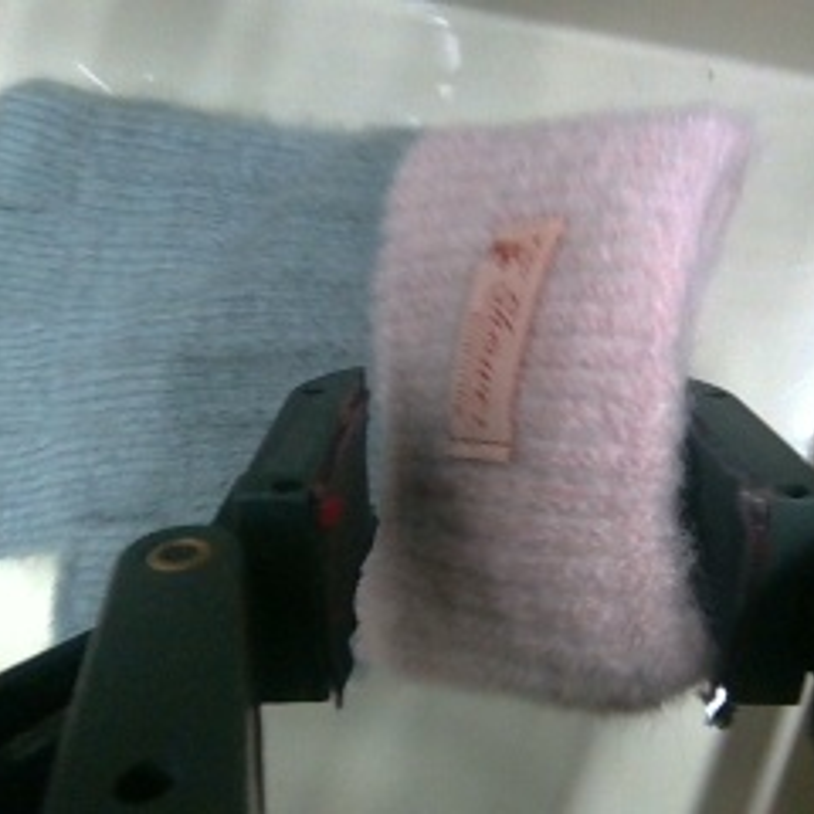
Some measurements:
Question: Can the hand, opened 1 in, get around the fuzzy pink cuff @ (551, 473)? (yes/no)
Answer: no

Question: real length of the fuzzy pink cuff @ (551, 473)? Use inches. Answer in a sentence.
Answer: The span of the fuzzy pink cuff @ (551, 473) along its longest direction is 3.0 in.

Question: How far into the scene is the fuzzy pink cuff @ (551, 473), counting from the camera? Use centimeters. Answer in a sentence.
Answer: The camera is separated from the fuzzy pink cuff @ (551, 473) by 9.1 cm.

